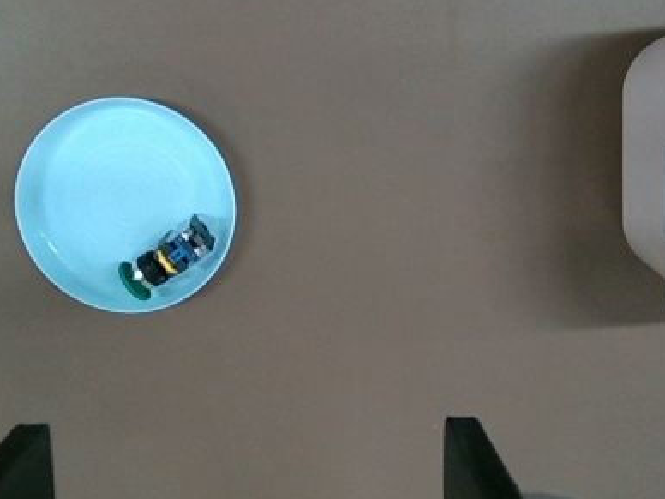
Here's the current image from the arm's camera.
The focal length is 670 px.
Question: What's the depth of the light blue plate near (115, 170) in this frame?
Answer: Roughly 564mm.

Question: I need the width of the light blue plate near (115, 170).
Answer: I'd estimate 182mm.

